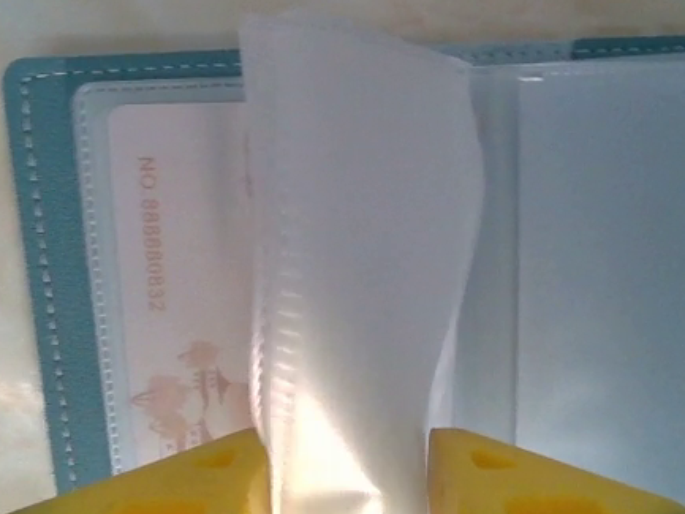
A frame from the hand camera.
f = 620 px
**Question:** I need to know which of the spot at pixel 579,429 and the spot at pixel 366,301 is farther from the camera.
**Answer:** the spot at pixel 579,429

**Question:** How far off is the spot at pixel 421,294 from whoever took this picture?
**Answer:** around 10.1 centimetres

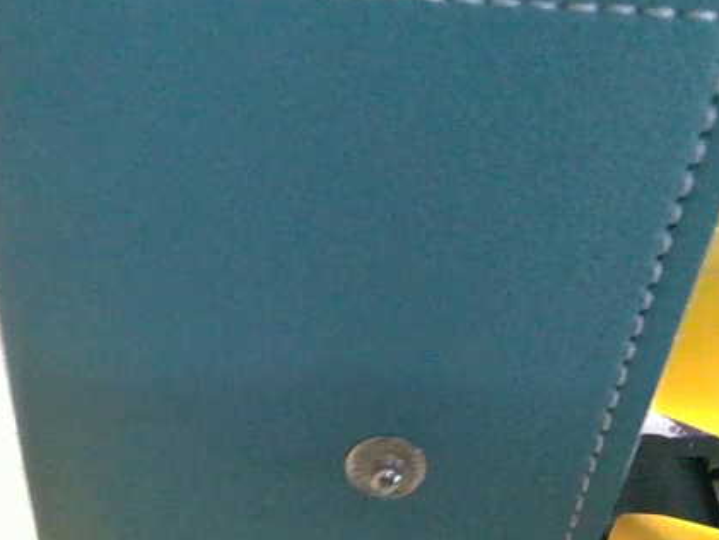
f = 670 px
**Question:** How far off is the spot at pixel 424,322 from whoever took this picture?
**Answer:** around 7.1 centimetres

